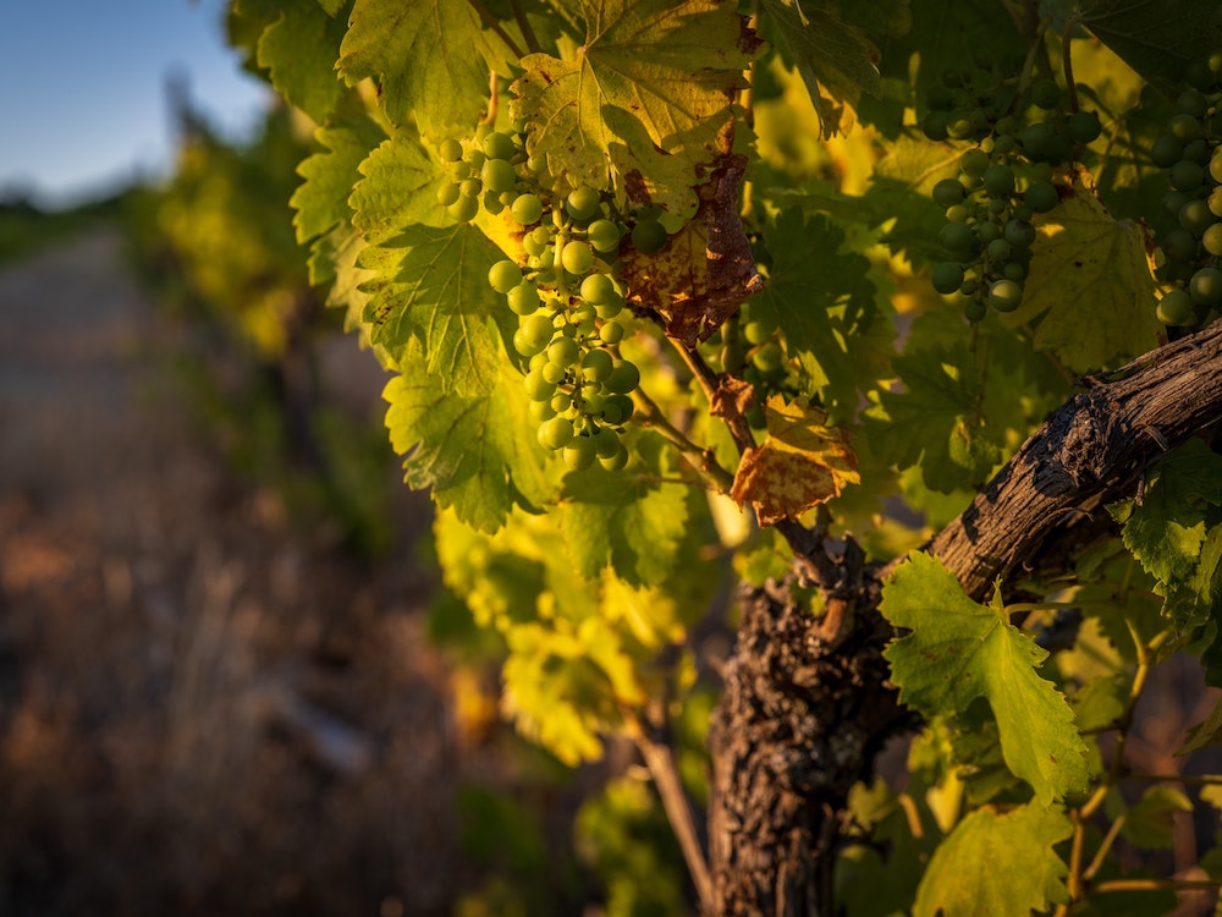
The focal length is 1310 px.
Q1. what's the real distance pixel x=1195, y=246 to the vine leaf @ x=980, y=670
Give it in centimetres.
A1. 19.4

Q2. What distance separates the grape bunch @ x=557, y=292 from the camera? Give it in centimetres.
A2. 49.8

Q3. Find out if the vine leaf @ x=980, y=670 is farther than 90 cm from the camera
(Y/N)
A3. N

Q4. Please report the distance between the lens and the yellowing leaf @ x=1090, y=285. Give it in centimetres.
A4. 54.0

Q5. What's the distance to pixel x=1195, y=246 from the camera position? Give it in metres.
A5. 0.522

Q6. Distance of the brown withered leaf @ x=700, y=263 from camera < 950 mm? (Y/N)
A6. Y

